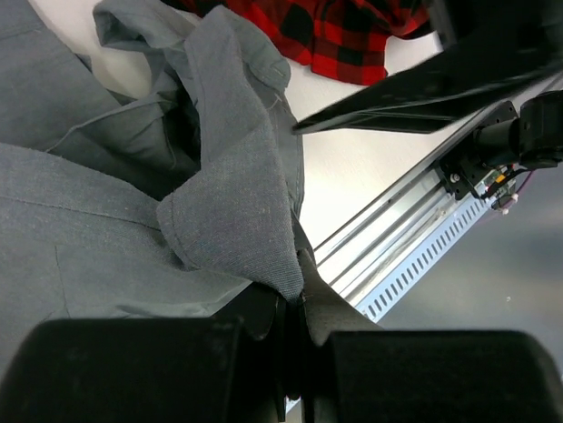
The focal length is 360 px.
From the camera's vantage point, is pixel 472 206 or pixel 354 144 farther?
pixel 472 206

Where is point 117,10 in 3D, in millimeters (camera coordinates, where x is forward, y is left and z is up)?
(280, 129, 158)

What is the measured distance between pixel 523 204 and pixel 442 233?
19.6cm

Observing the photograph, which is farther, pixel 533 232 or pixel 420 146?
pixel 533 232

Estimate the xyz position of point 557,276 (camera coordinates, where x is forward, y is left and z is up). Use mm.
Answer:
(610, -488, -114)

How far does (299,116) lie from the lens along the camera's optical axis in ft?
1.385

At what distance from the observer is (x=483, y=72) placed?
0.118 meters

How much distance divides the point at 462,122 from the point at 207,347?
592mm

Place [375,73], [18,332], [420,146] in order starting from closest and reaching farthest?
[18,332] < [375,73] < [420,146]

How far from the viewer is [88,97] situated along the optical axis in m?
0.309

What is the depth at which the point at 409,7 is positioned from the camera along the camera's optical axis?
39.1 centimetres

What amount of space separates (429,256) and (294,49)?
12.90 inches

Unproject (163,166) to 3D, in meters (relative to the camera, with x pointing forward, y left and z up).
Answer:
(0.302, 0.099, 0.038)

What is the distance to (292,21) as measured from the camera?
0.405 metres

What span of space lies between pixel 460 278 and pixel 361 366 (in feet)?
1.836

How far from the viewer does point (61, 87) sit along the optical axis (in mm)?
303

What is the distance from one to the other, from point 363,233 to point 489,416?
0.435m

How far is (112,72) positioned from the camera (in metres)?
0.345

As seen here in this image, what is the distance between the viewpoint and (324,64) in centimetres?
42.6

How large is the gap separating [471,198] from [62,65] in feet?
1.768

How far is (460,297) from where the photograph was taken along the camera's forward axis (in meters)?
0.518

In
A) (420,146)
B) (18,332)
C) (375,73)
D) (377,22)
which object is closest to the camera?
(18,332)

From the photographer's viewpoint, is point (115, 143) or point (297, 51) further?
point (297, 51)
